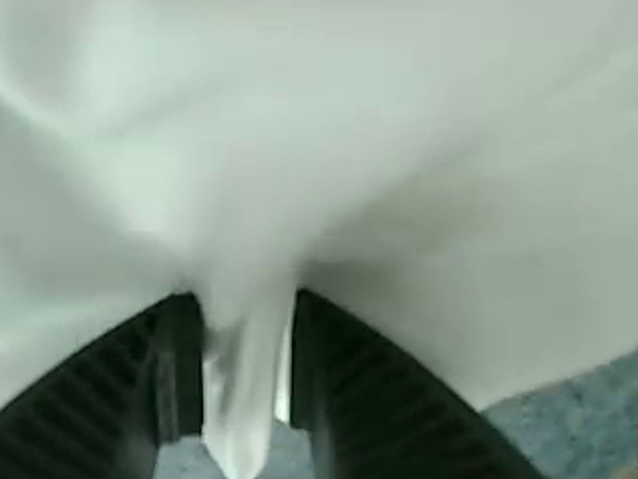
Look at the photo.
In this image, the depth of pixel x=188, y=461 is roughly 16 cm.
Along the camera's viewing axis, pixel x=133, y=268 is 13 cm out.
The photo places pixel x=15, y=329 at a depth of 12 cm.
